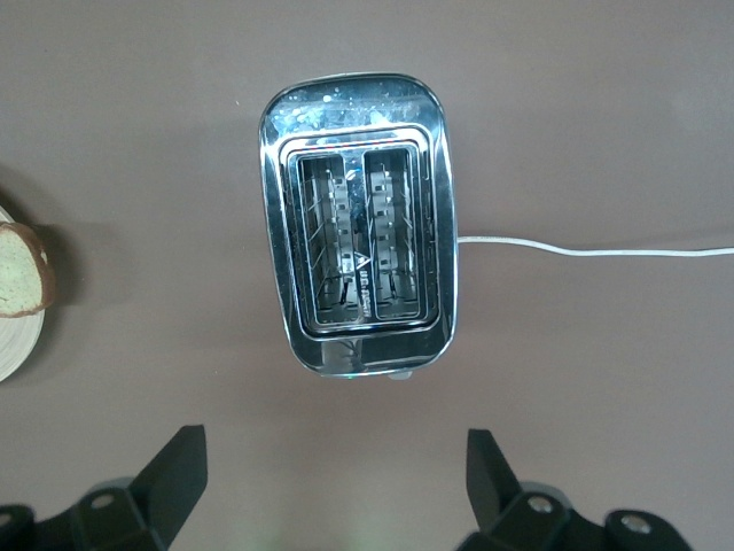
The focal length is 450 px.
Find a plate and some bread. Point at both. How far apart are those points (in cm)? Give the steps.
Plate: pixel (18, 332), depth ≈ 54.3 cm
Bread: pixel (26, 274), depth ≈ 51.3 cm
Offset in the image plane ≈ 7.8 cm
Depth offset = 54.3 - 51.3 = 3.0 cm
Straight-line distance = √(offset in the image plane² + depth offset²) = √(7.8² + 3.0²) = 8.4 cm
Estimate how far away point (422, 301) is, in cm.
38.2
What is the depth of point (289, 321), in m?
0.381
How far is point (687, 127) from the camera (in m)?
0.517
